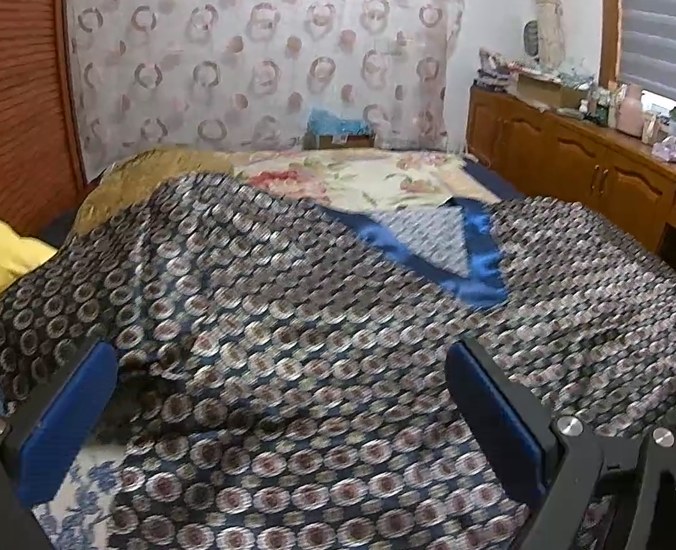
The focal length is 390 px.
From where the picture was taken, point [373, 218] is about 439mm away.
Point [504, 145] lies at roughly 2005mm from the camera.
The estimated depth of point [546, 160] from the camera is 1679mm.
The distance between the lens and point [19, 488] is 49mm.
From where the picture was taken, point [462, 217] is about 461mm away.
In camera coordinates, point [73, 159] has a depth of 1023mm.
